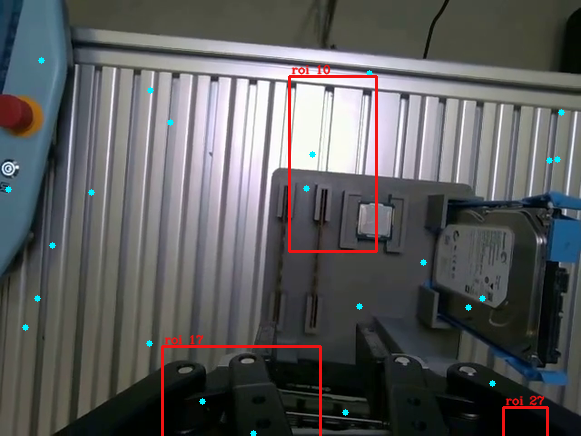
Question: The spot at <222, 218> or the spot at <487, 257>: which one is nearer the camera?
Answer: the spot at <487, 257>

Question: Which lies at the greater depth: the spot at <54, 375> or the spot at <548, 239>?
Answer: the spot at <54, 375>

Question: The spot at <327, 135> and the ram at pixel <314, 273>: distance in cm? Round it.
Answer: 14 cm

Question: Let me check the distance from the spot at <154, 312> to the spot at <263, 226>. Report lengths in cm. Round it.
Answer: 14 cm

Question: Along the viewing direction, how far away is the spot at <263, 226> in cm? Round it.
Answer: 37 cm

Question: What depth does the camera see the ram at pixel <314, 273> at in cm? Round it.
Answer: 36 cm

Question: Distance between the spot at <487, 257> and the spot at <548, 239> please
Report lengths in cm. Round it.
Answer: 6 cm

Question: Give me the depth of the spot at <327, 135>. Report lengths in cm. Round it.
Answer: 37 cm

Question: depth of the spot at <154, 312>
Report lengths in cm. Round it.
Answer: 37 cm

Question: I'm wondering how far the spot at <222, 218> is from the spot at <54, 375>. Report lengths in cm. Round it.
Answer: 24 cm

